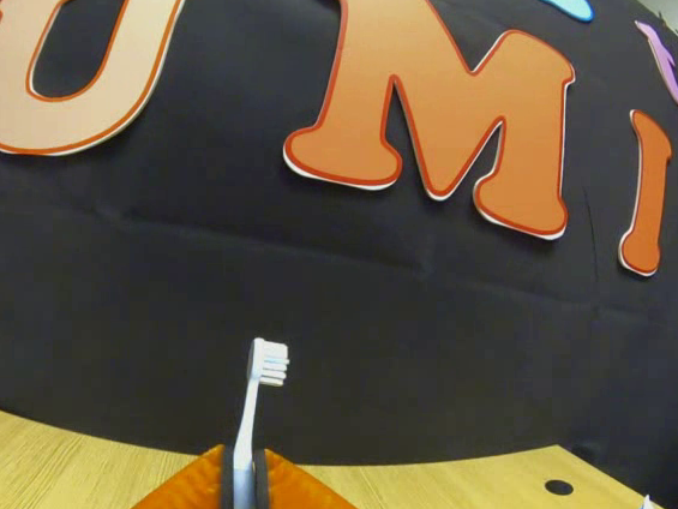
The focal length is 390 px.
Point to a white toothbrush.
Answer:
(261, 371)

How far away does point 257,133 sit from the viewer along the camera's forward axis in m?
0.36

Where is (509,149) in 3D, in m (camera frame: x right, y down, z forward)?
(0.215, -0.145, 0.425)

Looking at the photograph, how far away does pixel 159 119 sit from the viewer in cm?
33.5

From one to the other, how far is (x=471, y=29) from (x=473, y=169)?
8.72 inches

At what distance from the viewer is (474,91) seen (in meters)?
0.40

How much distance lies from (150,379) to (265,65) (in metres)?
0.41

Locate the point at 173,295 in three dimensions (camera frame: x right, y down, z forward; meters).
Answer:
(-0.168, 0.048, 0.364)

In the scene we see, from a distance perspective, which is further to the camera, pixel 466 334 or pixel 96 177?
pixel 466 334

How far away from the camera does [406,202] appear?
1.349 feet

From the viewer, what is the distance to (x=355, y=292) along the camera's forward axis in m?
0.41

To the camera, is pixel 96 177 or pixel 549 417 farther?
pixel 549 417

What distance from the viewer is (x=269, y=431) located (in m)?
0.42

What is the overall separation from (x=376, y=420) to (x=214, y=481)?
40.1 cm

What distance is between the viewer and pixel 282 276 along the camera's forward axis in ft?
1.28

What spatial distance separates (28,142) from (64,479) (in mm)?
433

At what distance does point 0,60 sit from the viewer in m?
0.26
